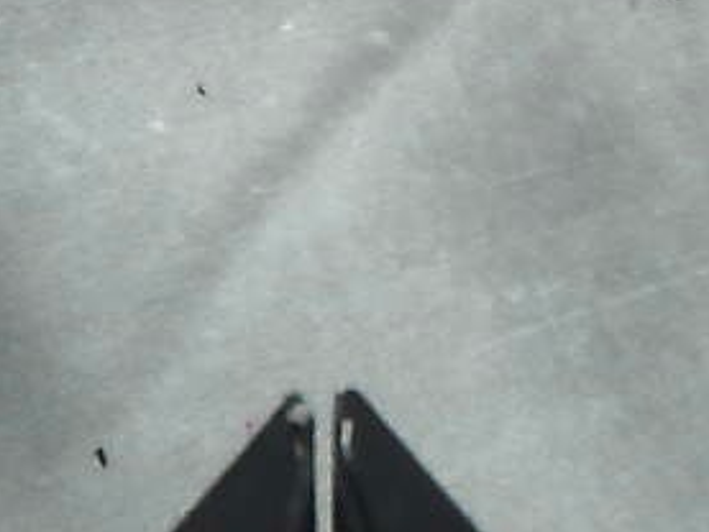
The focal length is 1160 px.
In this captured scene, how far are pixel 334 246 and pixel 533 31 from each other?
0.431 feet

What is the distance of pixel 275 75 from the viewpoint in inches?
15.25

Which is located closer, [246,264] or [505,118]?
[246,264]

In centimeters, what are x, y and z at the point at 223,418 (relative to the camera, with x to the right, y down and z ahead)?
(-3.7, 4.3, 33.5)

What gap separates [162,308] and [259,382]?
0.117 ft

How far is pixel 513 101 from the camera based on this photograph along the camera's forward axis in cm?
42.2

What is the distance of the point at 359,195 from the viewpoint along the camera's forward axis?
381 mm

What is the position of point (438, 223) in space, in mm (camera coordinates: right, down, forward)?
(28, -14, 389)

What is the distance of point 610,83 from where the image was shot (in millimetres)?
444

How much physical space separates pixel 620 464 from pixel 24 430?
18.6cm

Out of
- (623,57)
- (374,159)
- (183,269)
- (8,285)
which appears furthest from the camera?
(623,57)

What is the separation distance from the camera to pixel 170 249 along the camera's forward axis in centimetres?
34.9

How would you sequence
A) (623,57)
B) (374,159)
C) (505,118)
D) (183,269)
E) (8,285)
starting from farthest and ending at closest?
(623,57) → (505,118) → (374,159) → (183,269) → (8,285)

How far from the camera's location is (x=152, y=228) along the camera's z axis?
0.349 meters

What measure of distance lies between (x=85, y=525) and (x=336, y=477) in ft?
0.702

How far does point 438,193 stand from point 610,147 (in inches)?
3.09

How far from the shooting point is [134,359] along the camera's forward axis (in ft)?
1.090

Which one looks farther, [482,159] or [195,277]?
[482,159]

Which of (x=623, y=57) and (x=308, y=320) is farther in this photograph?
(x=623, y=57)

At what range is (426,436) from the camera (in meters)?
0.358

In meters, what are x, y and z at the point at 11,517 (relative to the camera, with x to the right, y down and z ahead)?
(-0.088, 0.064, 0.305)

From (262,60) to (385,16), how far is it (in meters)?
0.054

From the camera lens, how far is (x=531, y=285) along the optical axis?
1.291 feet
